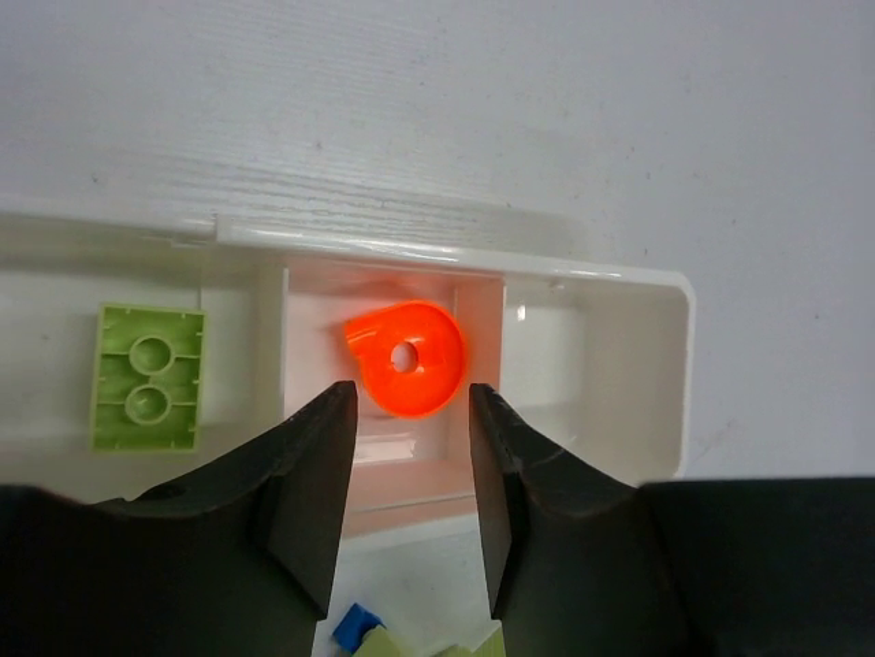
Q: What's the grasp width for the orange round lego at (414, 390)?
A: 4.6 cm
